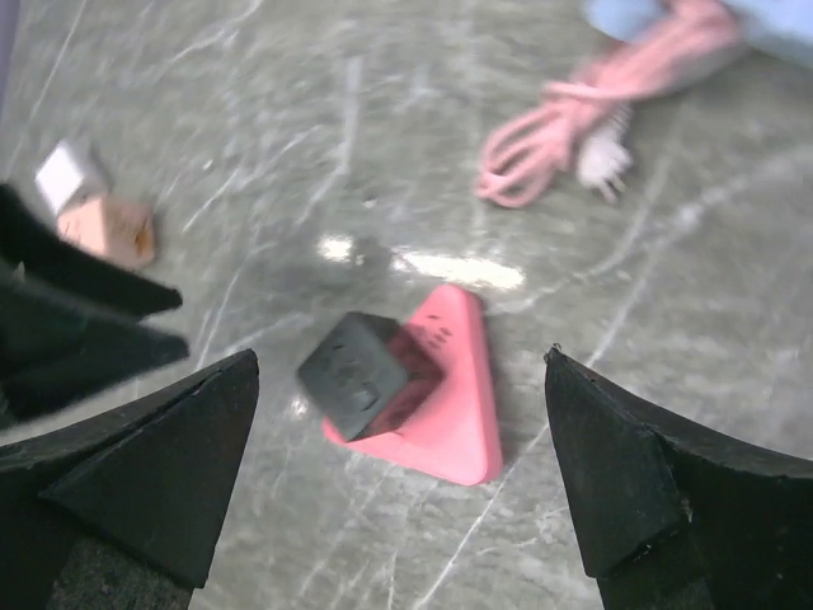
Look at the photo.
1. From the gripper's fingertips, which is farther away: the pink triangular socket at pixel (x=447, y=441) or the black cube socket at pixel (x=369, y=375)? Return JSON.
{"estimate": "pink triangular socket"}
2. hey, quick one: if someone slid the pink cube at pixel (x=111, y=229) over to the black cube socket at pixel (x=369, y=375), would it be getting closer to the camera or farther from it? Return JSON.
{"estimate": "closer"}
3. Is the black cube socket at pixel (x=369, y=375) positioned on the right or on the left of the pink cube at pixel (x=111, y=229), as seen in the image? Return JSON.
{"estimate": "right"}
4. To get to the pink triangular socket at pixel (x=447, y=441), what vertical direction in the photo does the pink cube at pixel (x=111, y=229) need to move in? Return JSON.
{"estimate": "down"}
